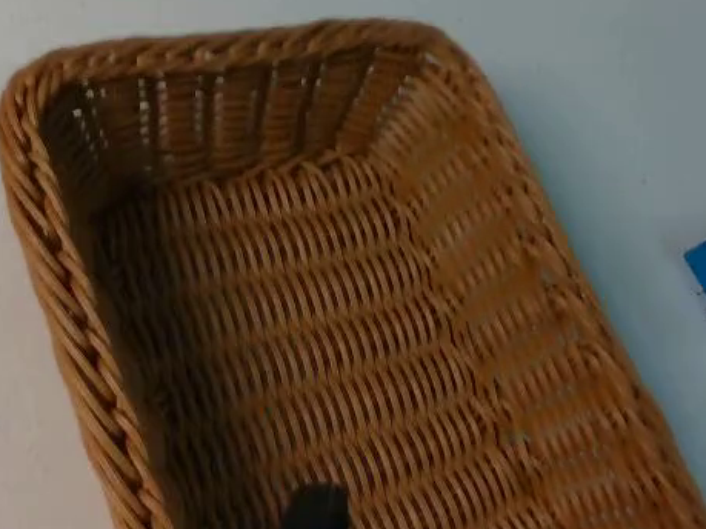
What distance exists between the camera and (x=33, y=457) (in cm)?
32.2

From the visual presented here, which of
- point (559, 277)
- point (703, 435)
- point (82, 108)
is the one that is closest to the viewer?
point (82, 108)

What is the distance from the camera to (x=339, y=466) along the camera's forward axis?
355 millimetres

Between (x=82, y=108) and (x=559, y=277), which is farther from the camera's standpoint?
(x=559, y=277)

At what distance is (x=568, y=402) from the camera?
0.369 metres

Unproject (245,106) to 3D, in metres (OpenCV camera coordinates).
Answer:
(-0.041, -0.061, 0.365)

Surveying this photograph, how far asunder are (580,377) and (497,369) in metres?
0.039

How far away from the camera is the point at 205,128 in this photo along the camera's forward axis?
36.3cm

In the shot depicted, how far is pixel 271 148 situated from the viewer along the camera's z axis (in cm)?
39.1

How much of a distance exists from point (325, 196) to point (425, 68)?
0.068 m

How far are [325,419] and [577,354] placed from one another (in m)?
0.101

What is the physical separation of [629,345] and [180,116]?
9.42 inches

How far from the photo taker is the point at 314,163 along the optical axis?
40.8cm

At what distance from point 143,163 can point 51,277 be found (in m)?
0.091

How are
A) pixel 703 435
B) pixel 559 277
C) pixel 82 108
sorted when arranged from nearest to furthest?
1. pixel 82 108
2. pixel 559 277
3. pixel 703 435

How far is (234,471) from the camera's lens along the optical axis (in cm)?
33.9

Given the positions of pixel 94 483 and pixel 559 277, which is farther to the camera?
pixel 559 277

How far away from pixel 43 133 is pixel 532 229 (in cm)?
18.6

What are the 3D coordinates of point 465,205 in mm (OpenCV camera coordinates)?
(47, -25, 397)

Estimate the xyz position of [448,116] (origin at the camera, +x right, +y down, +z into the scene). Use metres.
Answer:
(0.040, -0.063, 0.399)

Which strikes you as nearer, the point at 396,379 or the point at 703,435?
the point at 396,379

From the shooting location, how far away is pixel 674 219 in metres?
0.501

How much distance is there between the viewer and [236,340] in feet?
1.178
